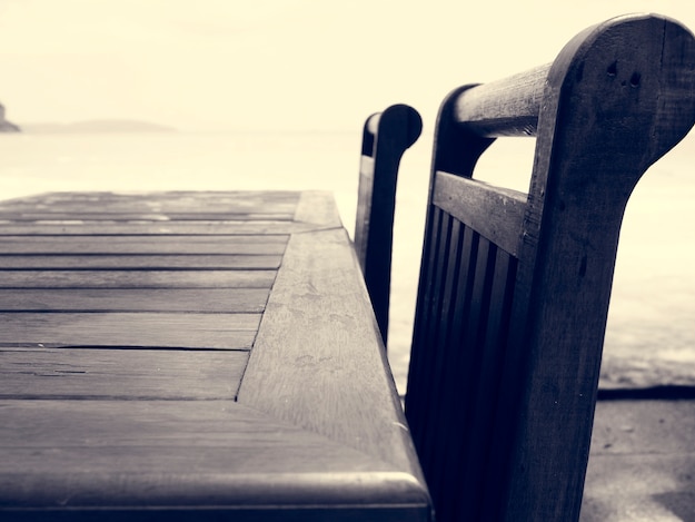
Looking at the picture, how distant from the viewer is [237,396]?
0.51 meters

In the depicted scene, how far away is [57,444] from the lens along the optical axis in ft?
1.40

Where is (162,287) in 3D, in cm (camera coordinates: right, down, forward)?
(-25, 4, 90)

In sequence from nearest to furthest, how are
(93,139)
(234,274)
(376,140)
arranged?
(234,274)
(376,140)
(93,139)

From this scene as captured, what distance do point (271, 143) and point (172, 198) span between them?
124ft

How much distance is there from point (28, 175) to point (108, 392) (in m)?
13.0

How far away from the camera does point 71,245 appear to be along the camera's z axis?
48.4 inches

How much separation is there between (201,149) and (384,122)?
2724 cm

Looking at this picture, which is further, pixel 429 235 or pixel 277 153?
pixel 277 153

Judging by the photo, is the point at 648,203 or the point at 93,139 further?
the point at 93,139

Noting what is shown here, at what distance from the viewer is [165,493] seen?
1.22 ft

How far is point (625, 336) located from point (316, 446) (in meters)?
2.83

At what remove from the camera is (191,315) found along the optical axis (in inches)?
29.6

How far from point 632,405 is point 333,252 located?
150cm

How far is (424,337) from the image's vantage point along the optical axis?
39.9 inches

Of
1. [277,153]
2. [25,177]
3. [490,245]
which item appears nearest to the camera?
[490,245]

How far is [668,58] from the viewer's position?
46cm

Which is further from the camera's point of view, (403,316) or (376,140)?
(403,316)

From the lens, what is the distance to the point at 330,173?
14.9 meters

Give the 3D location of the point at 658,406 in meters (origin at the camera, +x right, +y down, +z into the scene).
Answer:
(1.02, 0.48, 2.21)

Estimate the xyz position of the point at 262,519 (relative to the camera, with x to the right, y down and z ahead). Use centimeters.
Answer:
(-5, 14, 37)

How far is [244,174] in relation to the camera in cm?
1365

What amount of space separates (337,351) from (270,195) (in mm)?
1743
